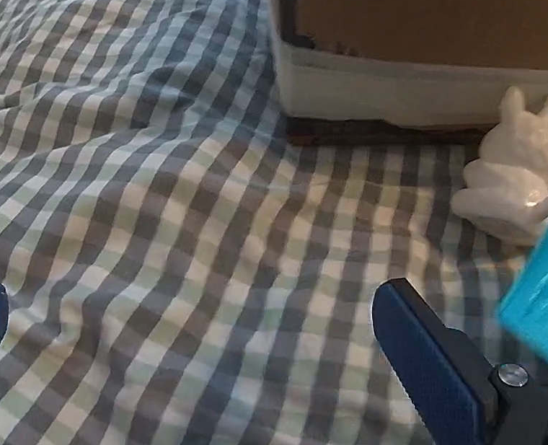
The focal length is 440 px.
Query: Find the distance between the point at (145, 183) and the camera.
Result: Roughly 7.2 inches.
Query: How far back from the lens is the point at (126, 272)?
Result: Roughly 6.8 inches.
Query: Need to know the nearer one: the point at (47, 65) or the point at (267, 266).
Result: The point at (267, 266).
Query: What's the straight distance from the point at (126, 272) over to the point at (363, 336)?
Result: Roughly 3.8 inches.
Query: Quick one: depth of the point at (363, 336)?
Result: Roughly 6.5 inches.
Query: Find the depth of the point at (88, 369).
Result: Roughly 6.0 inches.
Query: distance from camera to the point at (99, 437)?
Result: Roughly 5.6 inches.
Query: Now find how far the point at (99, 437) is from the point at (88, 369).
Result: Roughly 1.1 inches.
